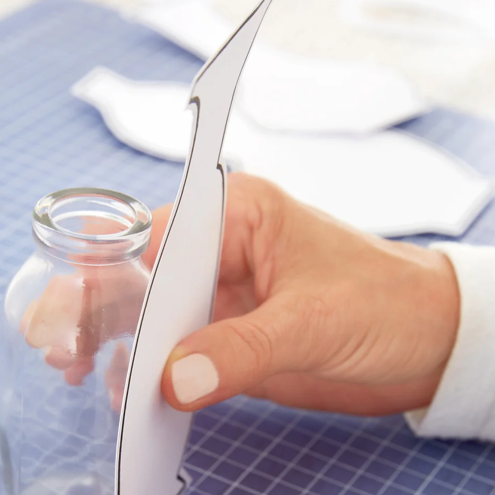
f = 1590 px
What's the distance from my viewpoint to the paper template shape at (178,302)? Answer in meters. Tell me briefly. About 0.441 m from the camera.
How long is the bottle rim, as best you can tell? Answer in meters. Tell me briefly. Somewhere around 0.033 m.
